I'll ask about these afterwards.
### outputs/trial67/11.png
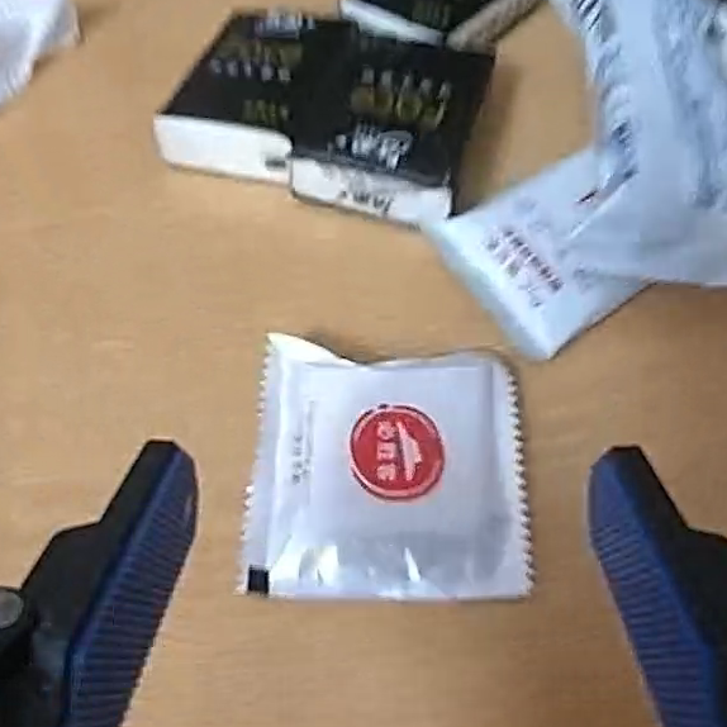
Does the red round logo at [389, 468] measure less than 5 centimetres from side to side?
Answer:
yes
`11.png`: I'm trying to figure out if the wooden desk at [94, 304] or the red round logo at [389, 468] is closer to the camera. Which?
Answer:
red round logo
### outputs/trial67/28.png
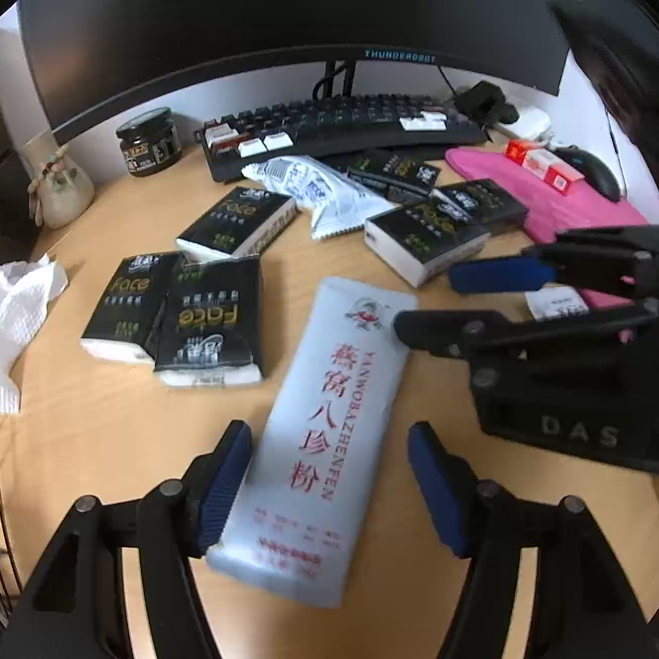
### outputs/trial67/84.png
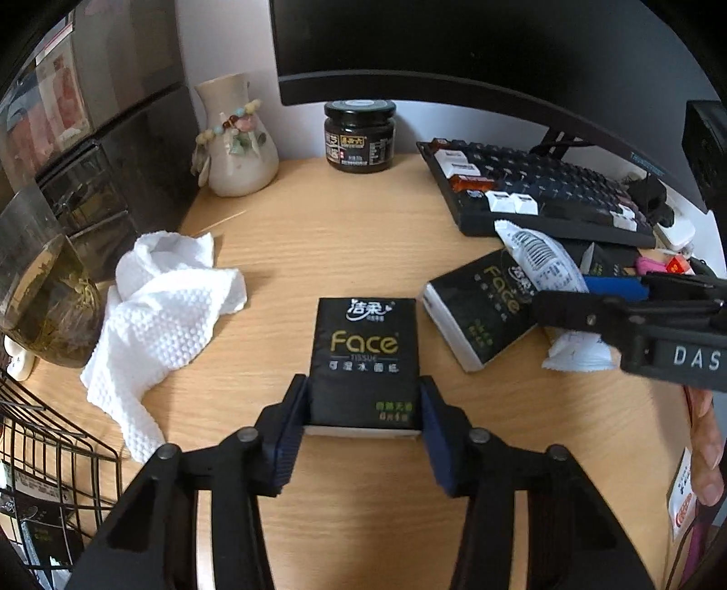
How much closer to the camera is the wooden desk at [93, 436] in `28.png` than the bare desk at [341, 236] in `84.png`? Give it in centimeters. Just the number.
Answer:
6.6
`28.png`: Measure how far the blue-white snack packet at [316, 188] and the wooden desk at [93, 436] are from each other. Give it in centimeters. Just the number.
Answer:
19.3
